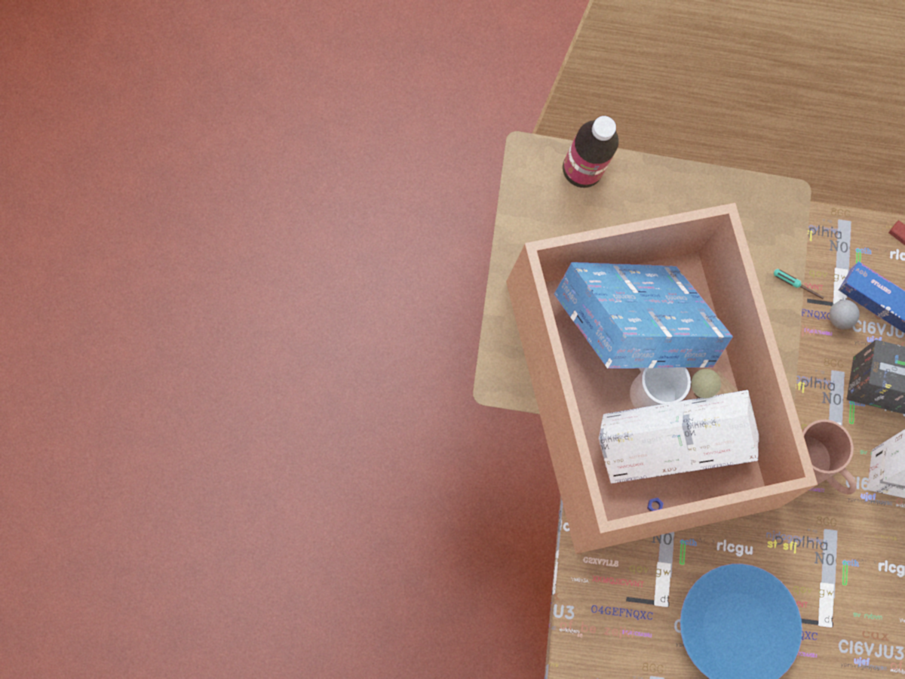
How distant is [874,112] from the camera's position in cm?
306.4

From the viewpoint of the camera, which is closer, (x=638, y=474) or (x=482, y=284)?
(x=638, y=474)

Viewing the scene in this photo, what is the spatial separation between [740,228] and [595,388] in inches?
12.02

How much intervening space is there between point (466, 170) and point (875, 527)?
1.30m

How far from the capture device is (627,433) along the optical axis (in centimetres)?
239.9

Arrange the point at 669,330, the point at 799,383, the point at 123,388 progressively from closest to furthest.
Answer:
the point at 669,330 → the point at 799,383 → the point at 123,388

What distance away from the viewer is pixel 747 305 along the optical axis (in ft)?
8.05

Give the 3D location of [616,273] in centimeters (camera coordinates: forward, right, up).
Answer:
(246.6, 22.5, 9.1)

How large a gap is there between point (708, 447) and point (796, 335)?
0.30 m

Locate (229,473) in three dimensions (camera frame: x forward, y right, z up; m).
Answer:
(3.323, -0.412, -0.248)

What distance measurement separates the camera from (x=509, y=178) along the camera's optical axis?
260.9 centimetres

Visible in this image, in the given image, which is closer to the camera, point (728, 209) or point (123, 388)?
point (728, 209)

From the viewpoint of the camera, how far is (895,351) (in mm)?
2507

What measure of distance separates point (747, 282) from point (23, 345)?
1504mm

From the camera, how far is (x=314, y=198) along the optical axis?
348.9 cm

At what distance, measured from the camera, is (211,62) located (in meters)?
3.54

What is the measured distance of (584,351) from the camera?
8.358ft
